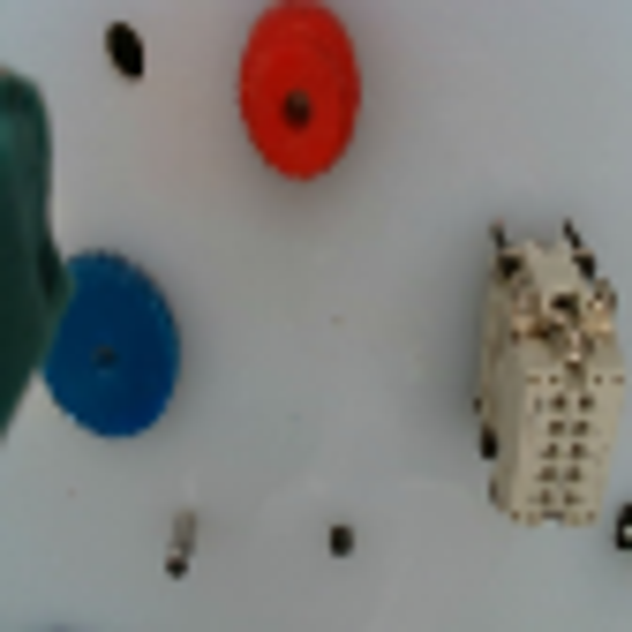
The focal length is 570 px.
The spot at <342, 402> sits 327 mm from the camera.
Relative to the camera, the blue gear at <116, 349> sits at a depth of 310 mm.
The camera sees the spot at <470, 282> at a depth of 307 mm.
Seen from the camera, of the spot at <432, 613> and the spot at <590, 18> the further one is the spot at <432, 613>.
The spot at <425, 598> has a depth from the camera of 365 mm.
